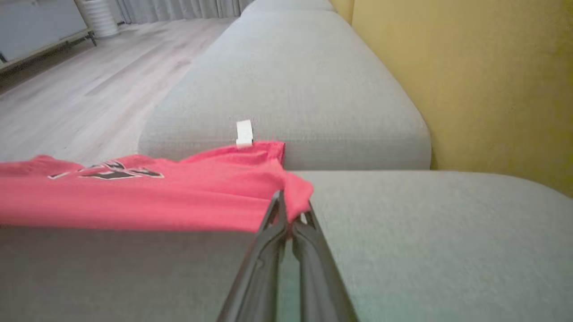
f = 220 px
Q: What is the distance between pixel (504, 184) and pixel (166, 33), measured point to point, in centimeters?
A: Estimated: 305.2 cm.
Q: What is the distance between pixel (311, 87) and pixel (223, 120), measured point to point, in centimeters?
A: Estimated: 18.3 cm.
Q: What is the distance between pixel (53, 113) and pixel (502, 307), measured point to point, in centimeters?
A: Estimated: 184.0 cm.
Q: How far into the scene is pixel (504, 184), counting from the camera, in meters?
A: I'd say 0.256 m.
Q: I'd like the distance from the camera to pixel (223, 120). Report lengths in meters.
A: Looks like 0.384 m.
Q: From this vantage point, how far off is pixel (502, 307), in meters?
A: Estimated at 0.148 m.
